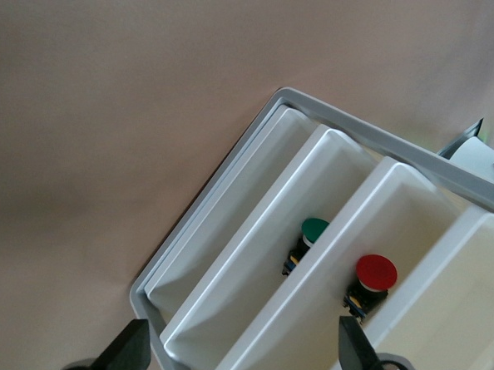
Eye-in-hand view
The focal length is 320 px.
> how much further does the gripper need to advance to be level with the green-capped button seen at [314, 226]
16.5 centimetres from the fingertips.
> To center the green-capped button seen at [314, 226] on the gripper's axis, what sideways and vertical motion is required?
The gripper should go 5.9 centimetres to the right and 2.4 centimetres up.
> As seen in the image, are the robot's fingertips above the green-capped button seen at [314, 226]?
No.
